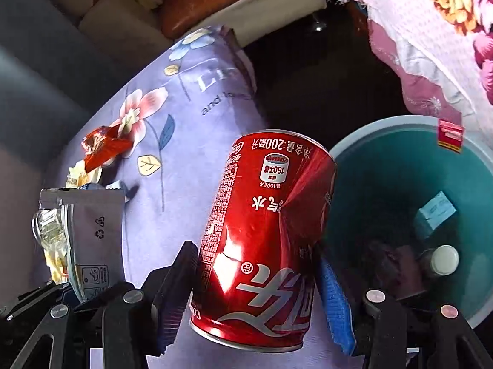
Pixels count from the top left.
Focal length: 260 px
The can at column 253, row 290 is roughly 4.6 centimeters across.
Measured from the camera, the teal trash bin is 30.2 centimeters away.
